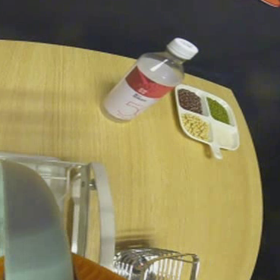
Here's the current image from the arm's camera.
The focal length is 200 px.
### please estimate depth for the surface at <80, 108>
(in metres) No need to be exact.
Approximately 0.31 metres

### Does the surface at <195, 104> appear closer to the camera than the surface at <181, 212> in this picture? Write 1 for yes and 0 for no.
0

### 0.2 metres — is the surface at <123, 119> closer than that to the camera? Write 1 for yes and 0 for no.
0

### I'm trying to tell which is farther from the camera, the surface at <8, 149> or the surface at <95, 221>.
The surface at <95, 221>

